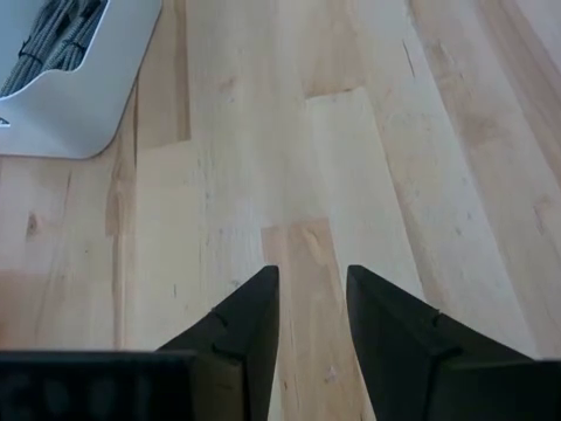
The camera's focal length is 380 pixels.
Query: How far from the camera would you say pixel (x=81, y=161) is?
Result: Pixel (x=81, y=161) has a depth from the camera of 29.0 centimeters.
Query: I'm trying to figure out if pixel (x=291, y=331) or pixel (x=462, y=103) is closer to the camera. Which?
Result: Comparing pixel (x=291, y=331) with pixel (x=462, y=103), the nearer to the camera is pixel (x=291, y=331).
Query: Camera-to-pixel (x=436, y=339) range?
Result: The range from the camera to pixel (x=436, y=339) is 6.3 centimeters.
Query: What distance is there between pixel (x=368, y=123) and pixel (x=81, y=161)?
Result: The segment joining pixel (x=368, y=123) and pixel (x=81, y=161) has a length of 21.8 centimeters.
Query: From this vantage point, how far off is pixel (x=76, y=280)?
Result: Measured from the camera, pixel (x=76, y=280) is 25.3 centimeters away.
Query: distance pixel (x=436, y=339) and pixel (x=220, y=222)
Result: Going straight from pixel (x=436, y=339) to pixel (x=220, y=222) covers 19.8 centimeters.
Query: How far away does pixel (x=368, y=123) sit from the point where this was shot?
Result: Seen from the camera, pixel (x=368, y=123) lies at a depth of 25.8 centimeters.
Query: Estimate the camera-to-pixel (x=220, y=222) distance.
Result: In camera coordinates, pixel (x=220, y=222) has a depth of 25.0 centimeters.
